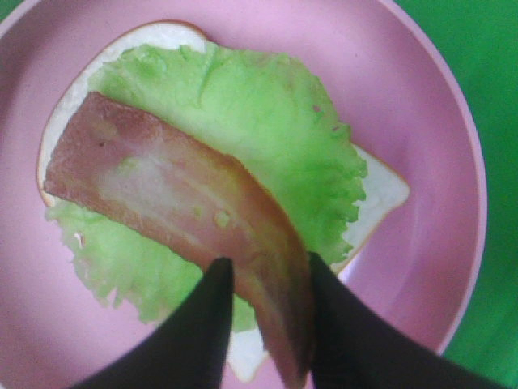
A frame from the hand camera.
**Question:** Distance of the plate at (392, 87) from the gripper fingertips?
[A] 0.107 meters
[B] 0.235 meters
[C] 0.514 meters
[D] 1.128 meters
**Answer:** A

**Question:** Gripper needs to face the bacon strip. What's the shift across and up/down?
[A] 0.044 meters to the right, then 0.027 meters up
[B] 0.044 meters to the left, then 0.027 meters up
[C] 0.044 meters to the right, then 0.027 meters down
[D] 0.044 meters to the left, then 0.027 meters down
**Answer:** B

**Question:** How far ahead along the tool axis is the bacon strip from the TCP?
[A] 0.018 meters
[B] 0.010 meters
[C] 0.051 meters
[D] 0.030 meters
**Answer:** D

